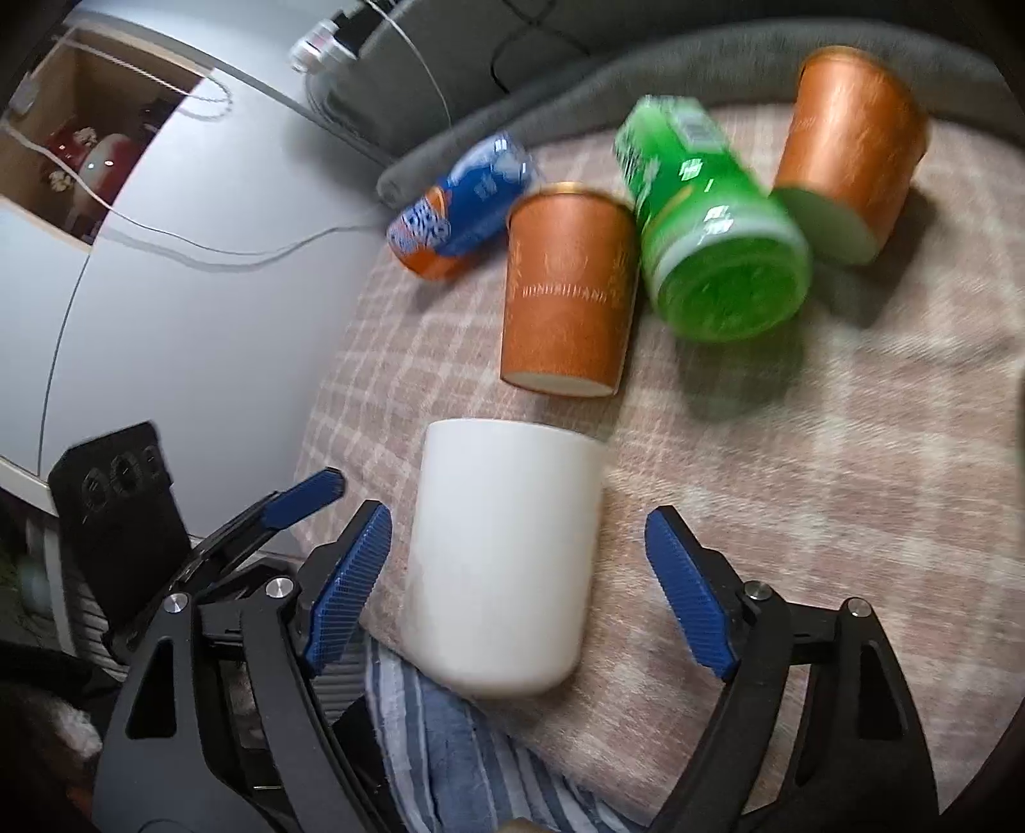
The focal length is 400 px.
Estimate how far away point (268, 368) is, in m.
0.456
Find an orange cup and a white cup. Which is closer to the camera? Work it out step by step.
Orange cup: at (571, 276), depth ~ 15.0 cm
White cup: at (492, 617), depth ~ 11.0 cm
Depths: 11.0 < 15.0
Closer: white cup
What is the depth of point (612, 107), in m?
0.232
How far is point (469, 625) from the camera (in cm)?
10.9
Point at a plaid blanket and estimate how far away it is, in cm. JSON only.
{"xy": [845, 449], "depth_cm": 10.4}
